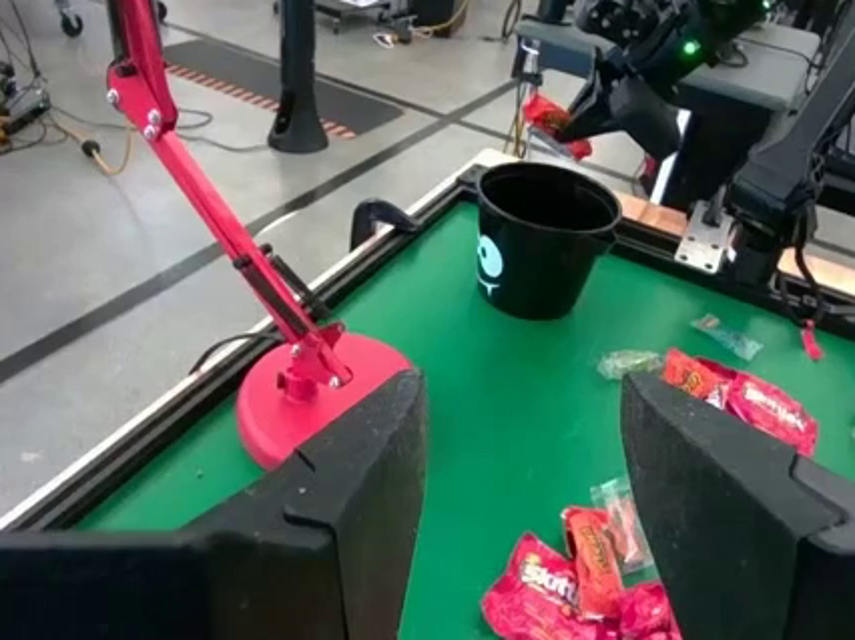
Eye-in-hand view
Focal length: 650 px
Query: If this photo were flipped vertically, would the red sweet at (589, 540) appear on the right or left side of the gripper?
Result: right
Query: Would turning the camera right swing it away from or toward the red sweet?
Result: toward
